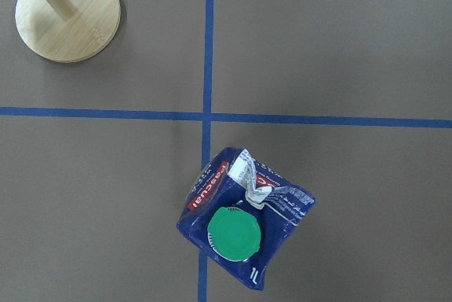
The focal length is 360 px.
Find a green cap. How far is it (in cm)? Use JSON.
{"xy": [233, 227], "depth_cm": 22.7}
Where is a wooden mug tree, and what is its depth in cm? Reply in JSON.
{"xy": [67, 15], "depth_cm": 42.9}
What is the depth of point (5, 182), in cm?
42.2
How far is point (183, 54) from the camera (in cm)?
44.5
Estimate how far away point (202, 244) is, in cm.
23.3
